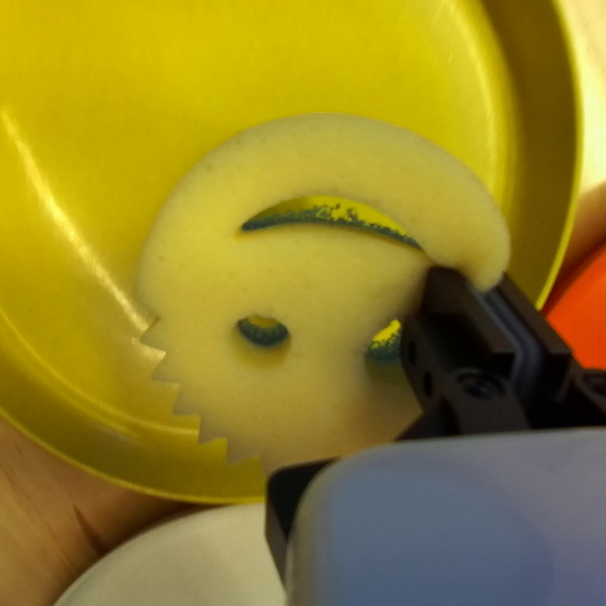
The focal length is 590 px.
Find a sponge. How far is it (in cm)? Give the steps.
Location: (315, 268)
Opposite edges: (213, 436), (400, 127)
Apparent span = sqrt((400 - 213)^2 + (436 - 127)^2) = 361 px
True span: about 9.7 cm
Depth = focal length * true span / apparent span = 590 * 9.7 / 361 = 15.9 cm
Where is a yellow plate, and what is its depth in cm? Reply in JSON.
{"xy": [69, 101], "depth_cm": 22.7}
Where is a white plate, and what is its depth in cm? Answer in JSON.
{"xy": [192, 568], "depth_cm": 28.2}
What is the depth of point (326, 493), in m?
0.074
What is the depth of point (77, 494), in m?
0.275
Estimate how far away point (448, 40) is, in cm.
22.1
